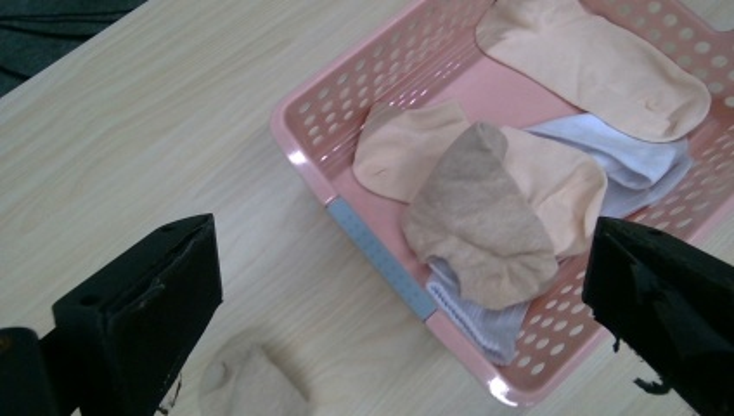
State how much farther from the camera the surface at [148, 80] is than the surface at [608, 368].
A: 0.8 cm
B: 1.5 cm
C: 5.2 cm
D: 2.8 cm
C
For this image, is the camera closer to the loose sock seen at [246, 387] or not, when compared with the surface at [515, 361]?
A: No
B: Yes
A
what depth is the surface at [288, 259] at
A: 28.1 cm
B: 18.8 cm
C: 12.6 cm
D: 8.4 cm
A
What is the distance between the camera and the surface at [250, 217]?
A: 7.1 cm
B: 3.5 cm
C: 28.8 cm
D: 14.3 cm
C
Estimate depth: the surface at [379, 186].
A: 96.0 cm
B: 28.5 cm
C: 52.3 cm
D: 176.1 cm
B
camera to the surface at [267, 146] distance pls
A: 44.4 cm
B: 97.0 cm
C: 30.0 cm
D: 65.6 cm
C
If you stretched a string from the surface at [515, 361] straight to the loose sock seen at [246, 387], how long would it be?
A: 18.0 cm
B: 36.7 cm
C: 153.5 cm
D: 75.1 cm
A
